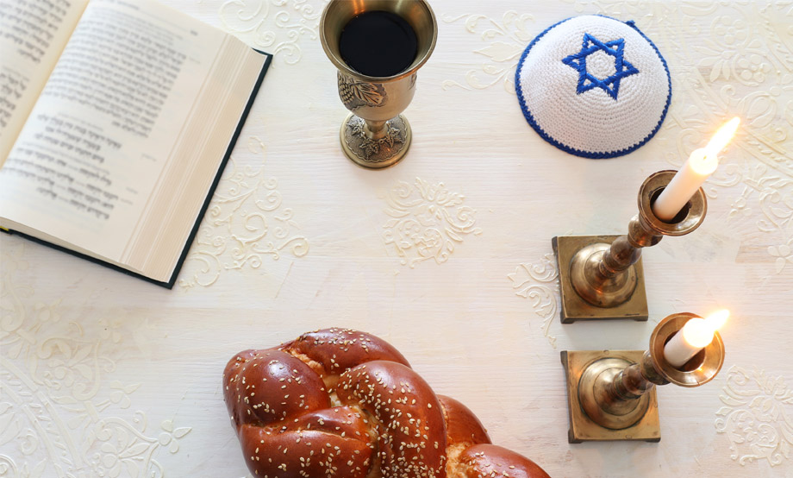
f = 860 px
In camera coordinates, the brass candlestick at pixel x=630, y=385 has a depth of 71.4 centimeters.
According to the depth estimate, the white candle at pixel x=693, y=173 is 62.2 centimeters from the camera.
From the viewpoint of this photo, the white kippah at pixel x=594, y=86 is 80.7 centimeters away.
